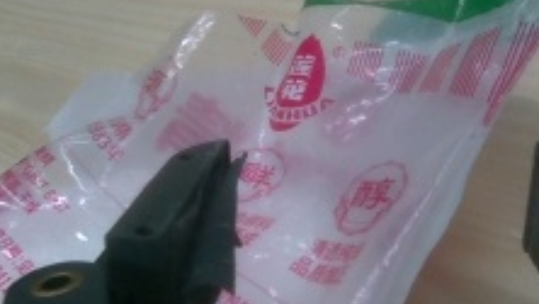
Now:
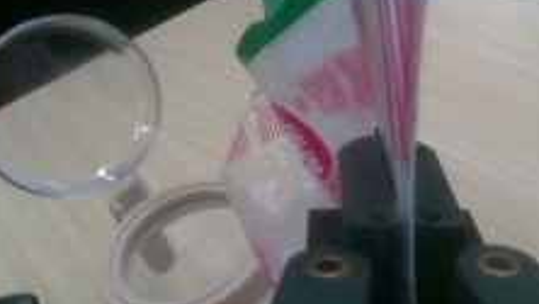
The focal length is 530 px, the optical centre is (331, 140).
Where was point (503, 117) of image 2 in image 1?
out of view
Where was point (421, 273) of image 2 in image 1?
on the gripper
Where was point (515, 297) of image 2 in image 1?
on the gripper
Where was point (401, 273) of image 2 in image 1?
on the gripper
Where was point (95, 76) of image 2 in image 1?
out of view
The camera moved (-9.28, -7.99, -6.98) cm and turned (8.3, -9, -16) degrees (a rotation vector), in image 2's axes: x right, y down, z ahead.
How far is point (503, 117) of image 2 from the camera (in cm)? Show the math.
Match in image 1: out of view, so can't triangulate
Depth ≈ 39.2 cm
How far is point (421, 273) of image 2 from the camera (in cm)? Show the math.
Match in image 1: it moves with the camera, so can't triangulate
Depth ≈ 7.9 cm
